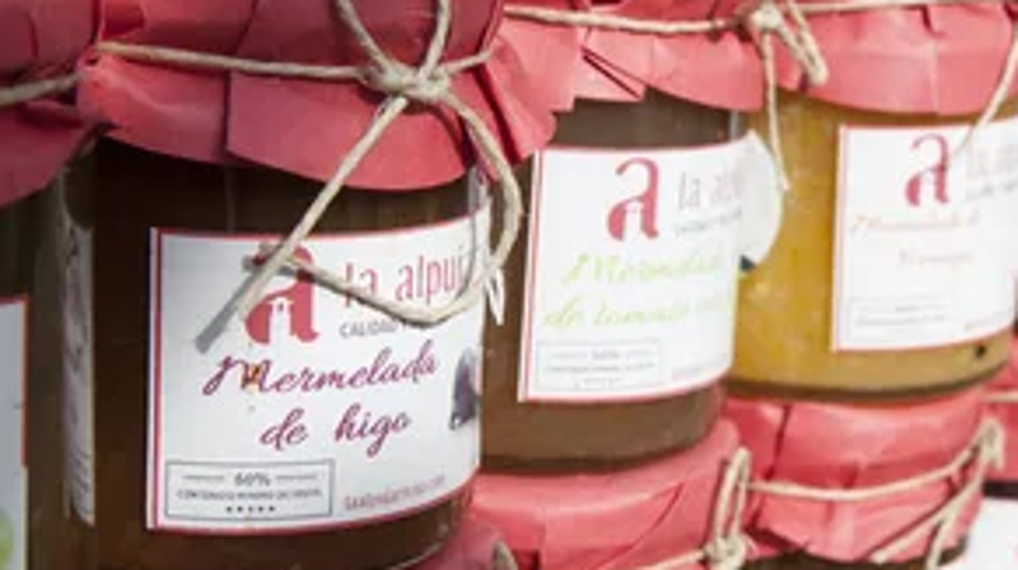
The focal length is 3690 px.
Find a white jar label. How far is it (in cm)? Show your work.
Pixel: (313, 382)
Opposite edges: (148, 442), (481, 323)
Size in pixels = sqrt((481 - 148)^2 + (442 - 323)^2) = 354 px
True size: about 6.7 cm
Depth = focal length * true size / size in pixels = 3690 * 6.7 / 354 = 69.8 cm
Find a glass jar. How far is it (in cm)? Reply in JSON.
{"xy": [285, 340], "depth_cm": 69.3}
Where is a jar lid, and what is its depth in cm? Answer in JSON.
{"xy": [278, 22], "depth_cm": 67.2}
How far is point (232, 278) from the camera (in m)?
0.69
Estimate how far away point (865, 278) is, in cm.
88.1
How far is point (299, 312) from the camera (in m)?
0.69
